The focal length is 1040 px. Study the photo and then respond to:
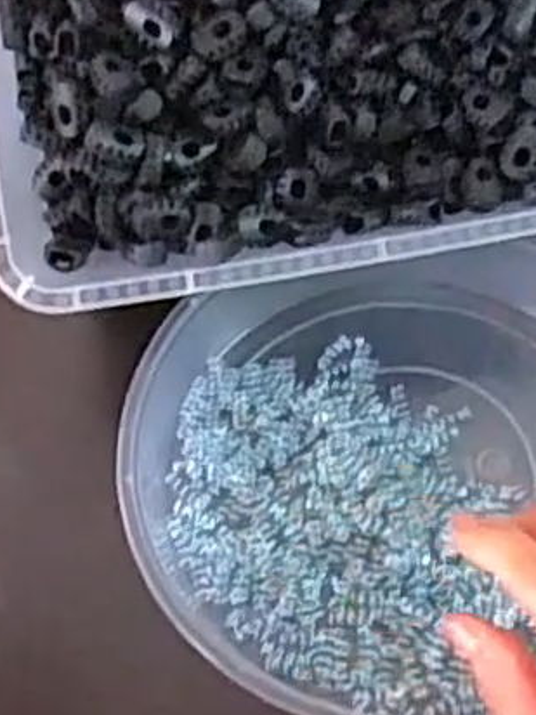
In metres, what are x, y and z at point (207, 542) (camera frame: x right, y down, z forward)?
(-0.025, 0.076, 0.427)

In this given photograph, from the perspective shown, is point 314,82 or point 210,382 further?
point 210,382

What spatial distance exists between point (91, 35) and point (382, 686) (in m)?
0.277

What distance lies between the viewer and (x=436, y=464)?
1.457 feet

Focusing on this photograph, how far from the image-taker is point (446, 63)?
1.417 ft

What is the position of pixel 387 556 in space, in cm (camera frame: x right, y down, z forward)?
(4.9, 8.1, 41.9)

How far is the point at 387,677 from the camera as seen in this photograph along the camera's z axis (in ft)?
1.293

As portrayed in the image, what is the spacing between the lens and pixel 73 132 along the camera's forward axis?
41.9cm

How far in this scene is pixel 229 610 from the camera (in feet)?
1.349

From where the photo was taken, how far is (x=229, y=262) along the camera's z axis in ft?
1.324

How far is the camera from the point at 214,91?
0.423 metres

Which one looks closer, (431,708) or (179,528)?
(431,708)

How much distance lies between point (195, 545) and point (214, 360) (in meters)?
0.091

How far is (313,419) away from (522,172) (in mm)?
136

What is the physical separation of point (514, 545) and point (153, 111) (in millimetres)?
228

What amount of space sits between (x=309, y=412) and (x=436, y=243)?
0.317ft

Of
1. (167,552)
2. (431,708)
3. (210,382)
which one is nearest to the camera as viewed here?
(431,708)

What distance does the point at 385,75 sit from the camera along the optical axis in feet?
1.411

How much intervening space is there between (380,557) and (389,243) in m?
0.126

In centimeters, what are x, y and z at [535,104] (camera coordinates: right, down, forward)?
(10.8, -10.2, 42.3)

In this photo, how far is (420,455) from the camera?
1.461 ft

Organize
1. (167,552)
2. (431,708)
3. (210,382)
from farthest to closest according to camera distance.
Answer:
(210,382) > (167,552) > (431,708)
